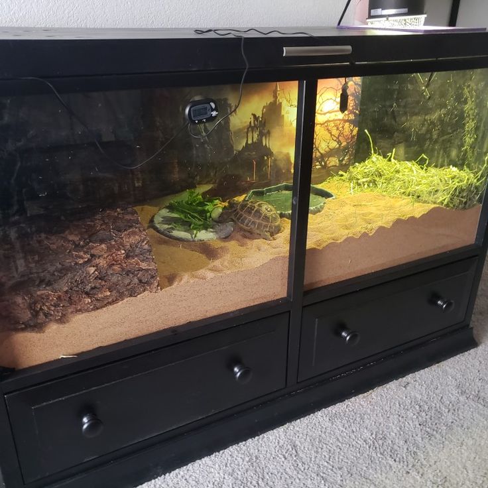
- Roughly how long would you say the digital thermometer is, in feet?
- 0.2 ft
